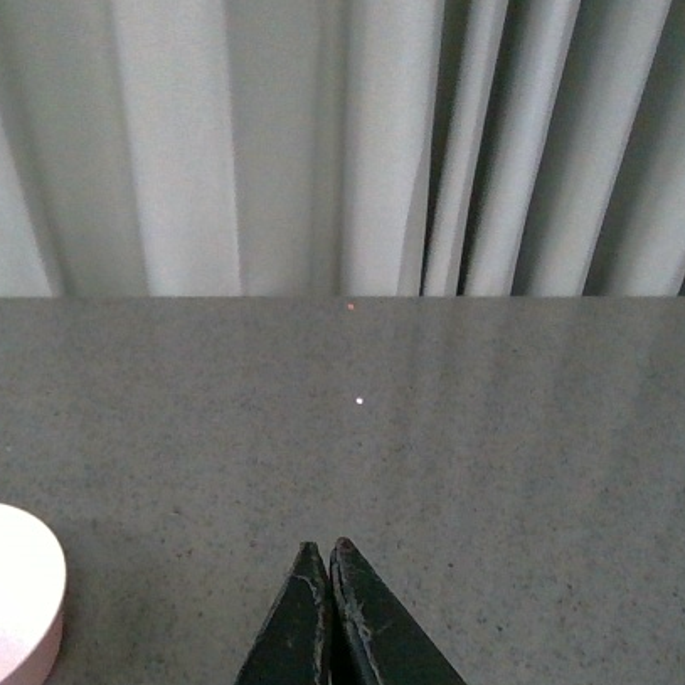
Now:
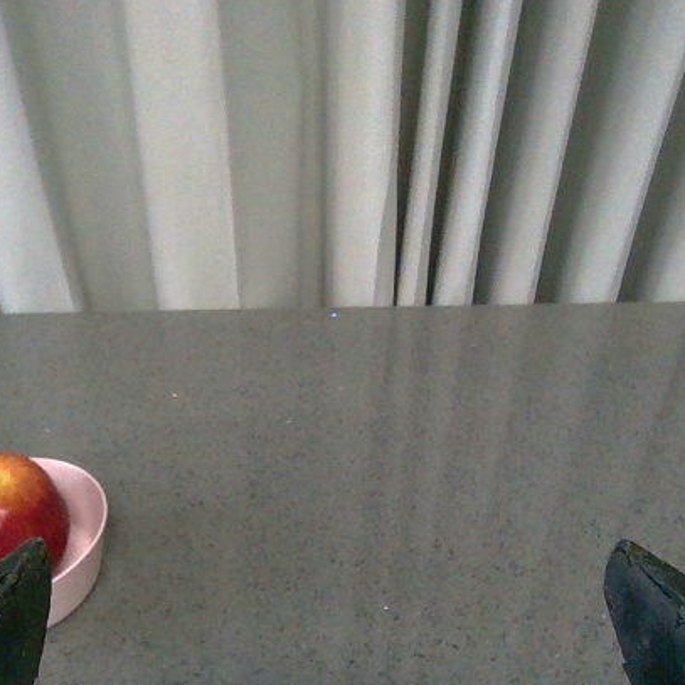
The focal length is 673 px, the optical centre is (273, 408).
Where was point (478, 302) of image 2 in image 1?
[518, 292]
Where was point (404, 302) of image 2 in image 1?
[433, 291]
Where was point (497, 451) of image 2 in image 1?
[549, 488]
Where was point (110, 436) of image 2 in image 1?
[83, 458]
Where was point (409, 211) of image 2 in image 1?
[444, 188]
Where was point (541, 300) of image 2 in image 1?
[590, 292]
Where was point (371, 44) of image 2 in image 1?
out of view
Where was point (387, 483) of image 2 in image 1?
[418, 530]
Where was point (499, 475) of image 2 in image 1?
[553, 521]
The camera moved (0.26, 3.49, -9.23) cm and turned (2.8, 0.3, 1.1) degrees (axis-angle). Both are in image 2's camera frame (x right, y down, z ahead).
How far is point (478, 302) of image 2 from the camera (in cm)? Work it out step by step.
Match in image 1: (518, 292)
Lens distortion: small
Corrected for the turn = (518, 292) rotated by (-2.8, -0.3, -1.1) degrees = (510, 321)
Disparity in x = 510 - 478 = 32 px
Pixels from centre = 510 - 273 = 237 px
Depth = (focal length · move right - pixels from centre · move ahead) / disparity = (673 · 0.26 - 237 · (-9.23)) / 32 = (174.98 - (-2187.51)) / 32 = 2362.49 / 32 = 73.8 cm
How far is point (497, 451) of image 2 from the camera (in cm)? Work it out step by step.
Match in image 1: (549, 488)
Lens distortion: small
Corrected for the turn = (549, 488) rotated by (-2.8, -0.3, -1.1) degrees = (549, 516)
Disparity in y = 516 - 451 = 65 px
Pixels from centre = 516 - 408 = 108 px
Depth = (focal length · move down - pixels from centre · move ahead) / disparity = (673 · 3.49 - 108 · (-9.23)) / 65 = (2348.77 - (-996.84)) / 65 = 3345.61 / 65 = 51.5 cm
